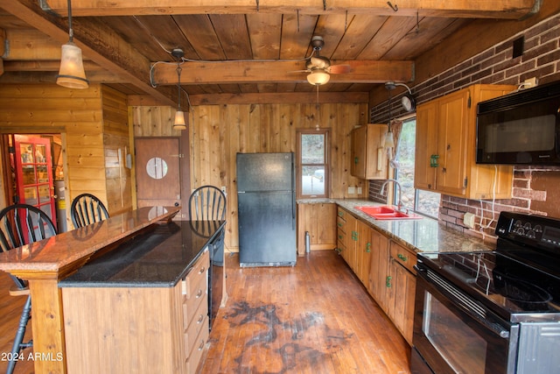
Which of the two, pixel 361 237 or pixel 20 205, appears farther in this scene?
pixel 361 237

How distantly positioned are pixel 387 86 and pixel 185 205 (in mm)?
3302

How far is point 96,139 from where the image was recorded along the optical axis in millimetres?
3391

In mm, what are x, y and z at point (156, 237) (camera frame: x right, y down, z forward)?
(-944, 387, 2049)

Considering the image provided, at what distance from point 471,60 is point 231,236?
3671mm

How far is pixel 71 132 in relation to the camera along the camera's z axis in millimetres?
3367

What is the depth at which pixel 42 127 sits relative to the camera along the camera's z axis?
333 cm

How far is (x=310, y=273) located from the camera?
346 centimetres

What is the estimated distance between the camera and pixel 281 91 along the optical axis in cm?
404

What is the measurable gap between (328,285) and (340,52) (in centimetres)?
252

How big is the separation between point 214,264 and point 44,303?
3.59 feet

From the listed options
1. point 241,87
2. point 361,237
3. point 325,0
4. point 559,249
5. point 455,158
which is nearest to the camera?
point 559,249

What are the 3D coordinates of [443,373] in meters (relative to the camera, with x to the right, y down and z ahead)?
(0.88, 1.00, 1.45)

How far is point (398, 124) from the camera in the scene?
3217 mm

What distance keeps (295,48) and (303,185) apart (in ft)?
7.31

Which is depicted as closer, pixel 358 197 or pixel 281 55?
pixel 281 55

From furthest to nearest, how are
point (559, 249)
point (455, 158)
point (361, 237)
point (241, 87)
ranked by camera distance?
1. point (241, 87)
2. point (361, 237)
3. point (455, 158)
4. point (559, 249)

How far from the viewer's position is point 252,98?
13.4ft

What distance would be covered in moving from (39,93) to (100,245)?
10.1 feet

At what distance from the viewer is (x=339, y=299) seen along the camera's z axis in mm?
2812

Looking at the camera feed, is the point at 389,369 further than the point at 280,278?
No

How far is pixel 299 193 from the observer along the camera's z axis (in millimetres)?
4348

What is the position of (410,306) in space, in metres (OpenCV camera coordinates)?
(0.94, 0.85, 1.93)
